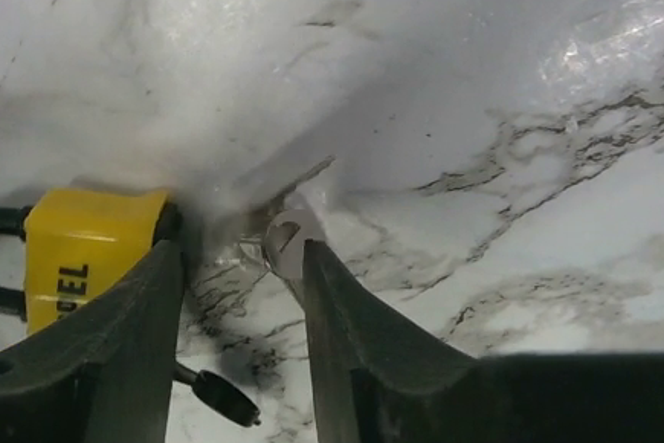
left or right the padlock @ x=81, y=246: Left.
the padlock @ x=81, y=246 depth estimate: 15.3 centimetres.
